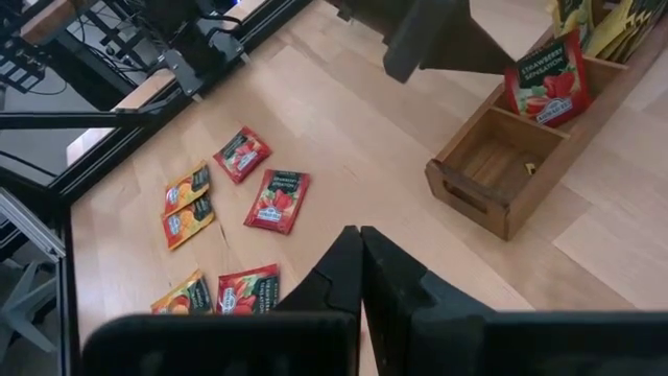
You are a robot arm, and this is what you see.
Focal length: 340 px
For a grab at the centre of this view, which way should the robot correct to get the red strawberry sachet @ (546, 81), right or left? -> right
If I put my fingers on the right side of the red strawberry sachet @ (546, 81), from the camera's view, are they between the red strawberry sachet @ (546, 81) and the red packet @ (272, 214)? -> no
